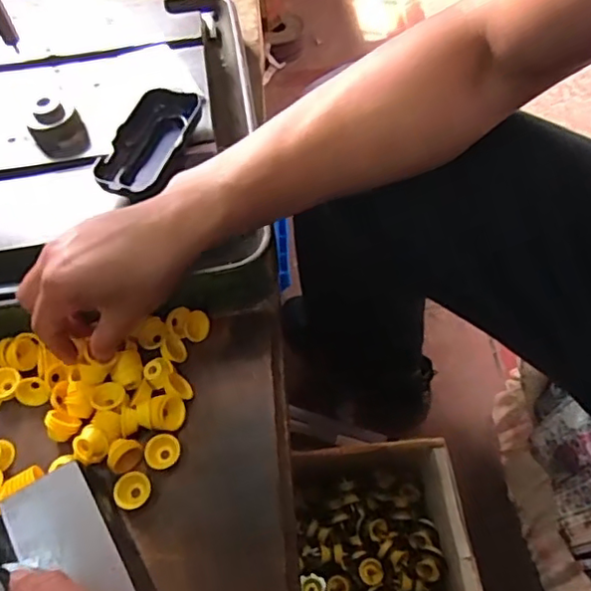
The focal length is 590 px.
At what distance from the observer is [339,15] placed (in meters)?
1.435

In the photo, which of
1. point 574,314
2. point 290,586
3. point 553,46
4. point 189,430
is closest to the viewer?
point 553,46

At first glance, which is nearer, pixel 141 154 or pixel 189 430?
pixel 189 430

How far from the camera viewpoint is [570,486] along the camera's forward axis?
547mm

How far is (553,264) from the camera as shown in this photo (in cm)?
47.9

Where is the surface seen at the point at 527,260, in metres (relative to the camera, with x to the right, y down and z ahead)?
(0.193, -0.029, 0.485)

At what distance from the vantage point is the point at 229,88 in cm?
58.4

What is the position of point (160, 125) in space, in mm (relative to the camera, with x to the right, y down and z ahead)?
(-112, -142, 489)

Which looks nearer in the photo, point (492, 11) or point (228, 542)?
point (492, 11)

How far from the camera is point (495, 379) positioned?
0.877 m

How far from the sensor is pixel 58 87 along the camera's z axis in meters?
0.530

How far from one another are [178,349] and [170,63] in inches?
10.74

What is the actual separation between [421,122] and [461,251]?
0.509 ft

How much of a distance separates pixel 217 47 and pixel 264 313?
0.314 metres

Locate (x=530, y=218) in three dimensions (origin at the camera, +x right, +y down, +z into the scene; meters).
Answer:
(0.194, -0.064, 0.483)

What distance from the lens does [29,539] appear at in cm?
34.6

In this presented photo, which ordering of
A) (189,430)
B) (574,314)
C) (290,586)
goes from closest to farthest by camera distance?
(290,586), (189,430), (574,314)

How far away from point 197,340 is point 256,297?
0.059m

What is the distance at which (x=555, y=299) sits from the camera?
0.475 metres

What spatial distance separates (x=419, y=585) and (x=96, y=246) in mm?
477

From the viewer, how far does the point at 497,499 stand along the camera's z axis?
863 millimetres

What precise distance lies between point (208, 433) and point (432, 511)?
0.331 metres

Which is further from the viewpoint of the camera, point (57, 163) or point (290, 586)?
point (57, 163)
